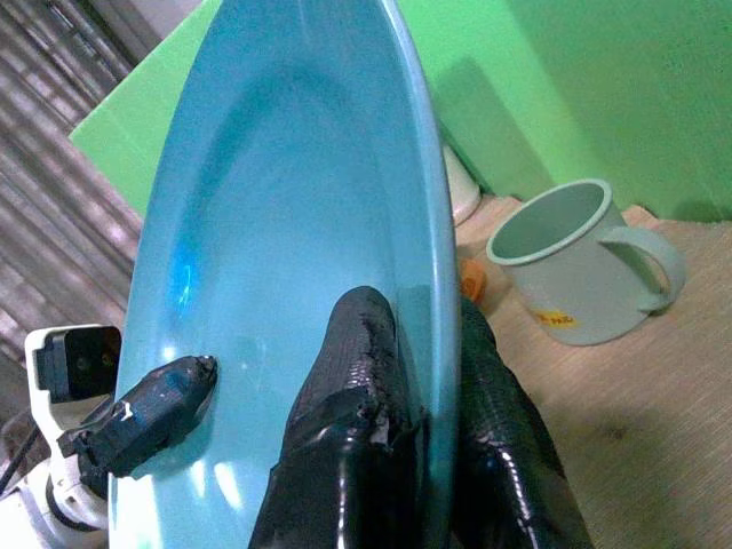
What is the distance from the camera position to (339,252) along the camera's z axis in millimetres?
126

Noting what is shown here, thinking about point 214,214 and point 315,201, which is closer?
point 315,201

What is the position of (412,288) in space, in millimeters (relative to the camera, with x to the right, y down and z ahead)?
(7, 3, 71)

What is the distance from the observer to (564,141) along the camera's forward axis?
1.272 feet

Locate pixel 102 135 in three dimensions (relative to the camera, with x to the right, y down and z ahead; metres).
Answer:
(-0.392, -0.200, 0.684)

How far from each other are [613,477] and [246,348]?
18.8cm

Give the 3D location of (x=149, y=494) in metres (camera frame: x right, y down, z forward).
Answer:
(-0.100, 0.104, 0.212)

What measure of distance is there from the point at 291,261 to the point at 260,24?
7.3 cm

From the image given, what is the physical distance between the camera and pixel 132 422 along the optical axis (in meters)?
0.208

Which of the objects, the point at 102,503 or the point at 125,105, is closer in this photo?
the point at 102,503

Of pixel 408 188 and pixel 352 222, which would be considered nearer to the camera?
pixel 408 188

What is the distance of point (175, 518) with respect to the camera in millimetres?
189

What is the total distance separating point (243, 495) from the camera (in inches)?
6.24

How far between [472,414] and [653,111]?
0.298m

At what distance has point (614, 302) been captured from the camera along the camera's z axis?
0.909 ft

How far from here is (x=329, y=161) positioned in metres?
0.129

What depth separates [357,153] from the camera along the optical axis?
0.113 m

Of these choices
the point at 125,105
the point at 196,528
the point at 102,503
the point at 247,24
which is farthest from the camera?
the point at 125,105

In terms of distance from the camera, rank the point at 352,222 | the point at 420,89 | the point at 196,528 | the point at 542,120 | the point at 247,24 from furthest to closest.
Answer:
the point at 542,120 → the point at 196,528 → the point at 247,24 → the point at 352,222 → the point at 420,89

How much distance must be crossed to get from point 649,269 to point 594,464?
119 millimetres

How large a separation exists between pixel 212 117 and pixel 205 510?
0.506ft

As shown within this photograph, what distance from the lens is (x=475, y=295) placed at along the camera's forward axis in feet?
1.374

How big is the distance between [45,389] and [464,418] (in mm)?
277
